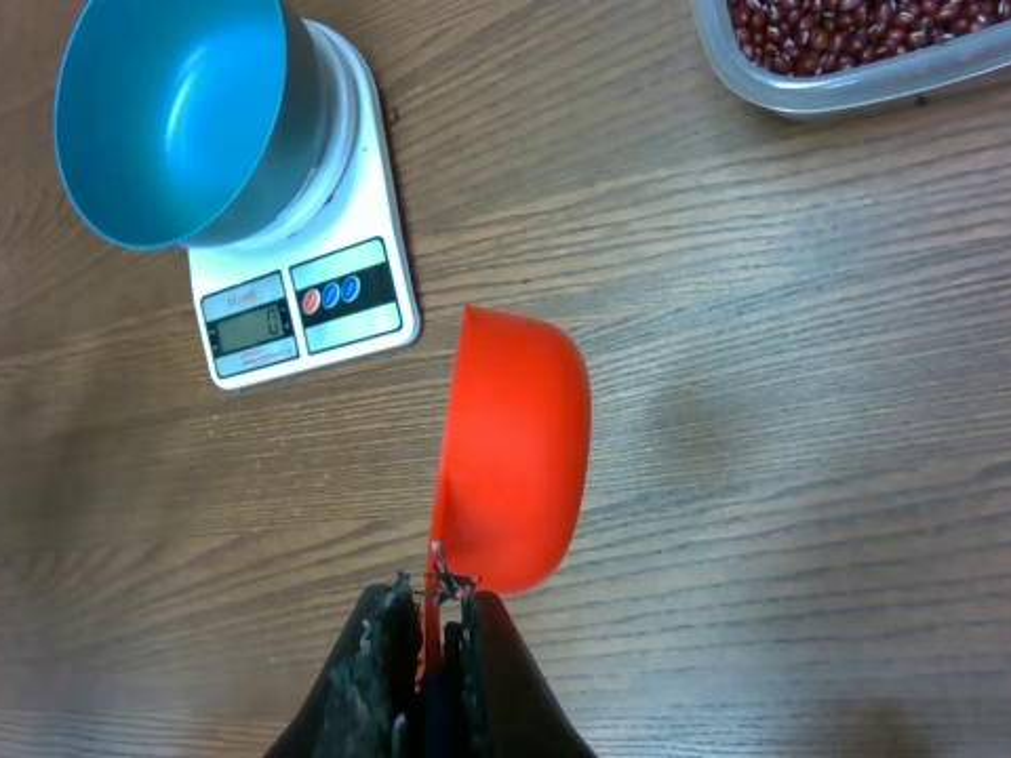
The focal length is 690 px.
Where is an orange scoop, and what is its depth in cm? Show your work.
Location: (517, 422)
Edge pixels: (442, 442), (586, 465)
Size in the image = sqrt((586 - 442)**2 + (465 - 442)**2) = 146 px
Actual size ~ 2.8 cm
Depth = focal length * actual size / size in the image = 690 * 2.8 / 146 = 13.2 cm
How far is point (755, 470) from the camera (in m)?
0.322
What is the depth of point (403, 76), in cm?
41.2
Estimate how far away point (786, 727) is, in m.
0.311
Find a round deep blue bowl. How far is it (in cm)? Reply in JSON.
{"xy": [190, 85], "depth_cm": 42.5}
